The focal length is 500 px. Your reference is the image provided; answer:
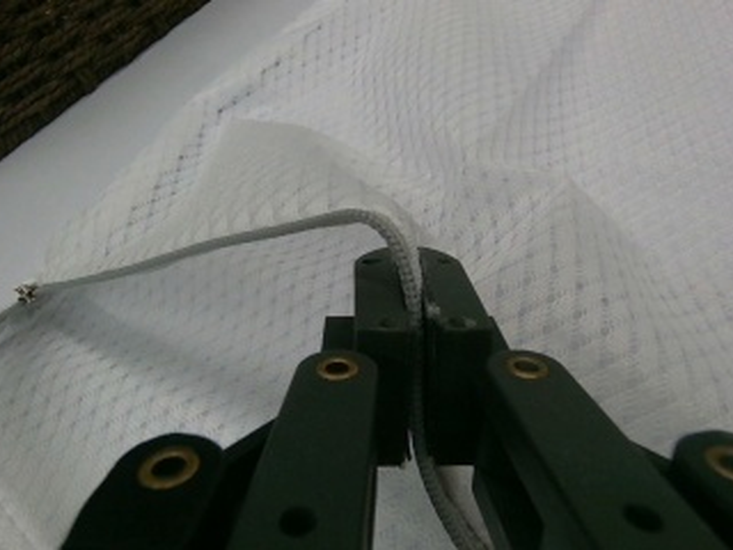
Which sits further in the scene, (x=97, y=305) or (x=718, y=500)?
(x=97, y=305)

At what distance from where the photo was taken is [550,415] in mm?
62

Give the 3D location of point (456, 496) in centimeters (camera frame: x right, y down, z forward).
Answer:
(1.6, 3.9, 8.8)

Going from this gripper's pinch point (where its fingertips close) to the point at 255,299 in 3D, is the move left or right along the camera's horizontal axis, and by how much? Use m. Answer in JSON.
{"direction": "left", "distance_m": 0.043}

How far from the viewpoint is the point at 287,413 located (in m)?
0.063

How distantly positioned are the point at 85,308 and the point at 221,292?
54mm

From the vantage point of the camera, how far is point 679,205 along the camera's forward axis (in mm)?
159

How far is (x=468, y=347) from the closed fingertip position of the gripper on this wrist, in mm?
35

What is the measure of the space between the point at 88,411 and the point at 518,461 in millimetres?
124

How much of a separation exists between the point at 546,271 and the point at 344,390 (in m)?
0.099

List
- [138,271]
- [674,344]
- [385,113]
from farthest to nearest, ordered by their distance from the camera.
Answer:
1. [385,113]
2. [138,271]
3. [674,344]

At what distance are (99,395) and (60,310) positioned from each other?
46 mm

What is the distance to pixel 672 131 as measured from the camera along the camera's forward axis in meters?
0.176

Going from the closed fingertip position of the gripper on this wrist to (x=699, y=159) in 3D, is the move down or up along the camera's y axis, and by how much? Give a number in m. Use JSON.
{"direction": "up", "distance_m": 0.046}

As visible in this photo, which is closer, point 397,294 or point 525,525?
point 525,525

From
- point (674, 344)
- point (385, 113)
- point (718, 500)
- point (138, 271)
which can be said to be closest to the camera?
point (718, 500)

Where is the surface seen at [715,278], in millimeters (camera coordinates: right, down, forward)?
(102, 1, 143)

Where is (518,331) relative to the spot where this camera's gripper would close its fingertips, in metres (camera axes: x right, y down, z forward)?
(0.029, 0.008, 0.018)

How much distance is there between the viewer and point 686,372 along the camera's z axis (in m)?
0.129

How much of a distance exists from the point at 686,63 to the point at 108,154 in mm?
252

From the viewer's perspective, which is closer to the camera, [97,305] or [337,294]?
[337,294]

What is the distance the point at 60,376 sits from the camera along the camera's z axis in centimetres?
15.2

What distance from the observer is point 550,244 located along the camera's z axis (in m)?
0.153

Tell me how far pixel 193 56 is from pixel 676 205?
24.3cm

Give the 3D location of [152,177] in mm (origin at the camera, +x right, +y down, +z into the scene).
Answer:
(-89, -41, 208)

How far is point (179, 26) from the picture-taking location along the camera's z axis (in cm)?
29.3

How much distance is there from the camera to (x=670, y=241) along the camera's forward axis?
0.498 ft
